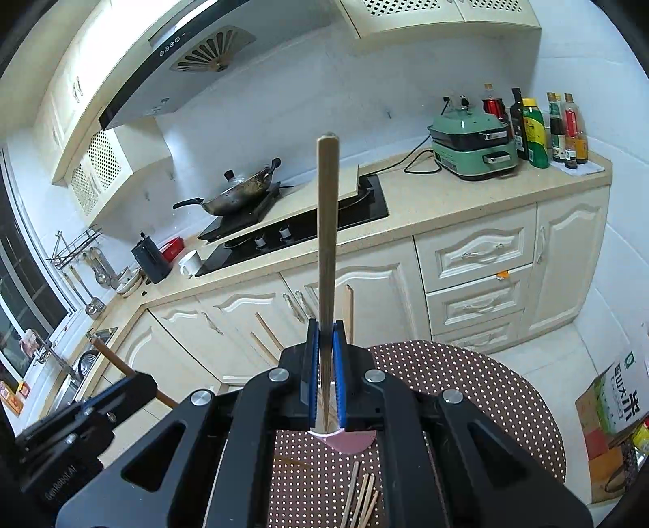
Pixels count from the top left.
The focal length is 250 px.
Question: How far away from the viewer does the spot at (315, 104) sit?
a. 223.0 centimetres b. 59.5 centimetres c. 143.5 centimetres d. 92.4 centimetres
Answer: d

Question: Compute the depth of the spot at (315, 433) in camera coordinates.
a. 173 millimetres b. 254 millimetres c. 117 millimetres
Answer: b

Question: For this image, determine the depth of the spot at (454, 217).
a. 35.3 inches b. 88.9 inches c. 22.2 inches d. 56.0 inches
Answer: c

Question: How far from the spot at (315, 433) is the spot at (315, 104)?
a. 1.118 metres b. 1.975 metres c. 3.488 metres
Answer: a

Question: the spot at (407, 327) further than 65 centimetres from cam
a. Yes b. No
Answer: a

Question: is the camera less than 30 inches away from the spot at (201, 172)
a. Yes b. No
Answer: b

